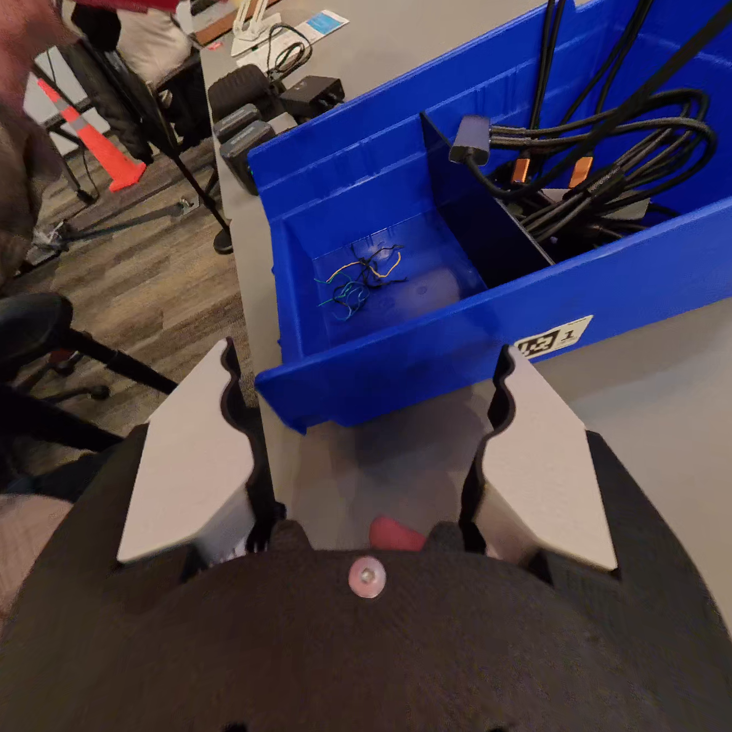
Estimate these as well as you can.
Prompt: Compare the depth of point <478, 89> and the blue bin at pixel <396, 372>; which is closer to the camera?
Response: the blue bin at pixel <396, 372>

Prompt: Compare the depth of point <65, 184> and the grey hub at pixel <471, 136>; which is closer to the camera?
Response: the grey hub at pixel <471, 136>

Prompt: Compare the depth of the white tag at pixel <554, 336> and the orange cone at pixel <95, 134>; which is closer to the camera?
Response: the white tag

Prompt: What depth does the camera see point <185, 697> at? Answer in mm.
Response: 38 millimetres

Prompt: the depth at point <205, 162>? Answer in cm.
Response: 237.4 centimetres

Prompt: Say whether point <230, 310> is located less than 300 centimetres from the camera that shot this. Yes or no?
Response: yes

